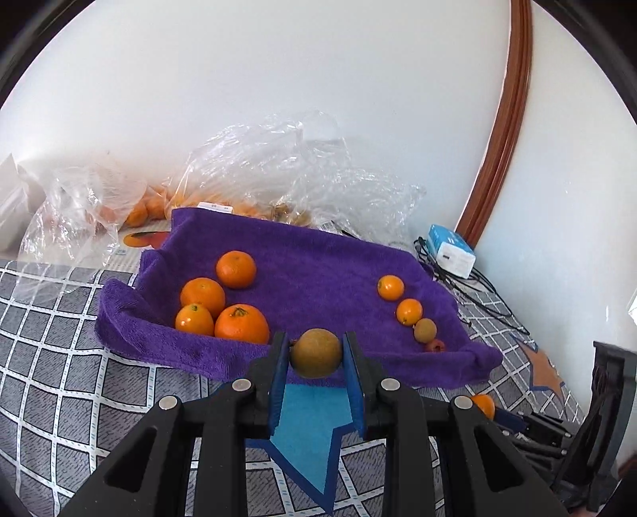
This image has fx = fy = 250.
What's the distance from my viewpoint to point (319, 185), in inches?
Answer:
15.5 inches
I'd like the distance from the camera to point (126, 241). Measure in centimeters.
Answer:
25.1 centimeters
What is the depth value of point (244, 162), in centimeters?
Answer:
34.9 centimeters
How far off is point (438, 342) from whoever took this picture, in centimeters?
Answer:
22.9 centimeters
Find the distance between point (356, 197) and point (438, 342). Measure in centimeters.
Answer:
27.8 centimeters
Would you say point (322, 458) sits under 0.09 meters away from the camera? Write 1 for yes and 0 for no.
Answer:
0
